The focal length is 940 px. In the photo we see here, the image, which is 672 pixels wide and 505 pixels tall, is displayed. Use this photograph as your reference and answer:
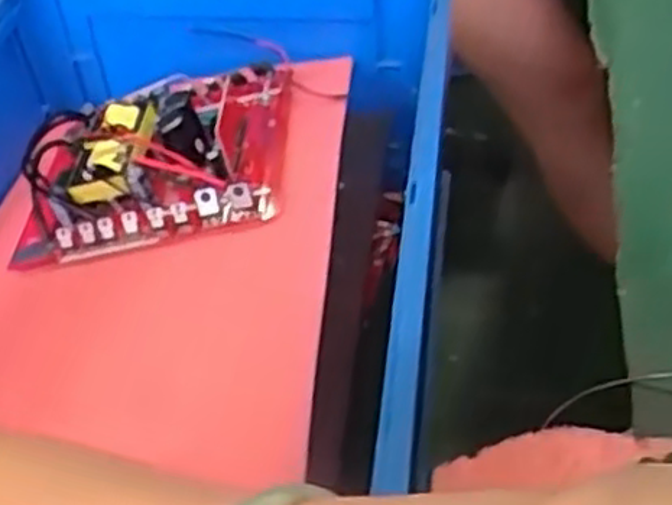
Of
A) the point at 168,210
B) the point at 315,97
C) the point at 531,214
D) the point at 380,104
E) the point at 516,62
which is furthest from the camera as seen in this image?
the point at 531,214

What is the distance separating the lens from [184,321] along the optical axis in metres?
0.645

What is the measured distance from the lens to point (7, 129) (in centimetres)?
78.2

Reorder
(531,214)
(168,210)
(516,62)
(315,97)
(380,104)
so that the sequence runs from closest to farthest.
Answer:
(168,210) < (315,97) < (380,104) < (516,62) < (531,214)

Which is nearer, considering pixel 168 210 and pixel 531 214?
pixel 168 210

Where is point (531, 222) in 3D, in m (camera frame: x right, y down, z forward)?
(0.307, -0.048, 1.485)

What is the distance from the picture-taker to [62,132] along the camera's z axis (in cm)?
72.2

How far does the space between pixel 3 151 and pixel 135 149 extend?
18.5 cm

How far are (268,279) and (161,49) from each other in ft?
0.916

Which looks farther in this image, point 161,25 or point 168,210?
point 161,25

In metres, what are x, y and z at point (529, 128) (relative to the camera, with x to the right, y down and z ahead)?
(0.240, -0.154, 1.170)

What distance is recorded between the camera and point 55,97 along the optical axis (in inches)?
31.11

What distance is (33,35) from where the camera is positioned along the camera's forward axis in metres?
0.764

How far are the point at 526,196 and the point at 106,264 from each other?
3.230 ft

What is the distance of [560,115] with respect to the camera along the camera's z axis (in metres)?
1.111

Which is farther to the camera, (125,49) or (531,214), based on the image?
(531,214)

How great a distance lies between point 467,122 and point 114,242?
92.2cm

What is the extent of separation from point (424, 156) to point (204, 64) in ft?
1.096

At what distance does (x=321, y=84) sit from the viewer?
714 millimetres

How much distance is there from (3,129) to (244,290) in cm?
29.3

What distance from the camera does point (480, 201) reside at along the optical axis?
1559 millimetres

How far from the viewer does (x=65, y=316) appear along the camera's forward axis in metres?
0.661

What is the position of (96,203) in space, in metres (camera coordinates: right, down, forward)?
(-0.166, -0.034, 0.652)
